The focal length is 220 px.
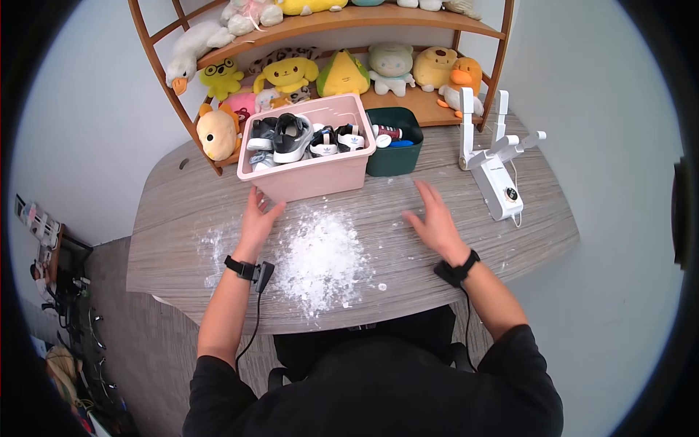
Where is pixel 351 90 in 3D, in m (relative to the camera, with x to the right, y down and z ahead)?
(0.006, -0.444, 0.712)

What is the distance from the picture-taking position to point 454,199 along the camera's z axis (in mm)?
602

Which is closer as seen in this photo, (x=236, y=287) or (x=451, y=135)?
(x=236, y=287)

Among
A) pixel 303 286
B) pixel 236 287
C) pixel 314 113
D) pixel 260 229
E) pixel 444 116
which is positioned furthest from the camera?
pixel 444 116

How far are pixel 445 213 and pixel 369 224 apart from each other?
214 mm

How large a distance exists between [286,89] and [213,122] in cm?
28.7

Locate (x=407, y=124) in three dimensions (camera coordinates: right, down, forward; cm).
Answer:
(17.2, -27.3, 62.4)

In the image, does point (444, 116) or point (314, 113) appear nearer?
point (314, 113)

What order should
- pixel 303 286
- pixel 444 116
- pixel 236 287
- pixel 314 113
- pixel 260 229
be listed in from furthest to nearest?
pixel 444 116 > pixel 314 113 > pixel 303 286 > pixel 260 229 > pixel 236 287

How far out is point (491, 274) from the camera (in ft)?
1.23

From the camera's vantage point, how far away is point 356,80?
2.242ft

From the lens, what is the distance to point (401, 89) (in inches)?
29.19

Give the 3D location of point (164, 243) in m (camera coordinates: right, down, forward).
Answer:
(-0.679, 0.105, 0.604)

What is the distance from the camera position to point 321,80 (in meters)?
0.70

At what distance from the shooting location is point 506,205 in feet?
1.68

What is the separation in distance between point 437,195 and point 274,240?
0.43m

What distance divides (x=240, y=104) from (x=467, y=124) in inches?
30.06

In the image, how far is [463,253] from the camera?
399 millimetres

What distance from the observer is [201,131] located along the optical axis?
53.3 cm

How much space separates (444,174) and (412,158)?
13.7 cm

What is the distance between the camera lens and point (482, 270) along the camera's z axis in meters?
0.38

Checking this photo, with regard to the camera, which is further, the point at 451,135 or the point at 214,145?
the point at 451,135

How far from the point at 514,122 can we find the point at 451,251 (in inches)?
33.45
